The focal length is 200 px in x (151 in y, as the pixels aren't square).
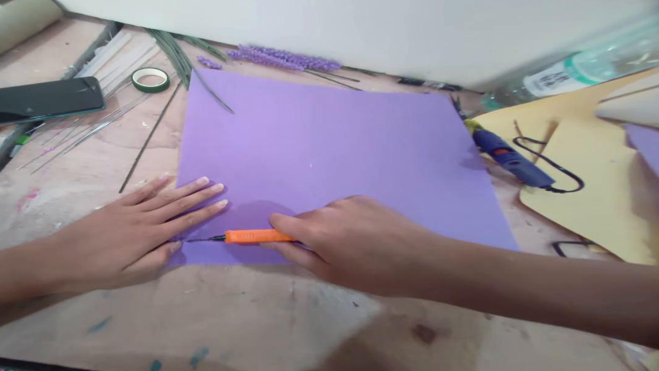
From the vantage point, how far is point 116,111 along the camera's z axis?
16.6 centimetres

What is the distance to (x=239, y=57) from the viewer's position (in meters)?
0.311

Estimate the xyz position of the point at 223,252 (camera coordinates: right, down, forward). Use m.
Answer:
(-0.101, 0.096, 0.186)

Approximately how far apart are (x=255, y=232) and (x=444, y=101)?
473 millimetres

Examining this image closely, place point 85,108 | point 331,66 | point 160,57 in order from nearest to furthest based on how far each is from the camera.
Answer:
point 85,108
point 160,57
point 331,66

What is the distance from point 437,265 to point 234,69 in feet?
1.325

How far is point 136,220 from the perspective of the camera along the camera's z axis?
127 millimetres

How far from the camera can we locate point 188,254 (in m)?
0.165

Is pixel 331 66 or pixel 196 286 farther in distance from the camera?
pixel 331 66

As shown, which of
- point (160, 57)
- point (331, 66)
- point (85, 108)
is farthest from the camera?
point (331, 66)

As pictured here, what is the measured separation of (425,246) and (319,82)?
36.0 centimetres

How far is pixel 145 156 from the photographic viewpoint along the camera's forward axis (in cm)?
17.3

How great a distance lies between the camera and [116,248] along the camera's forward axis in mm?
104

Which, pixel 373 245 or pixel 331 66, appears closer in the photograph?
pixel 373 245

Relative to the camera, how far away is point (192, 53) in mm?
265

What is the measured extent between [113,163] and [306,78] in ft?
1.200

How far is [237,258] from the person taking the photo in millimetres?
194

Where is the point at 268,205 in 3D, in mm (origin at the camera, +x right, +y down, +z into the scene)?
(-67, 33, 242)

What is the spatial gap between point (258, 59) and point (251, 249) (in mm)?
400

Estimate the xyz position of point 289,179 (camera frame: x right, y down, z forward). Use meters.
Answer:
(-0.046, -0.010, 0.269)

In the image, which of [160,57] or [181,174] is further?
[160,57]

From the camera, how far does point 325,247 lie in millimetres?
160

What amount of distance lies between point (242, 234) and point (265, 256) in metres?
0.059
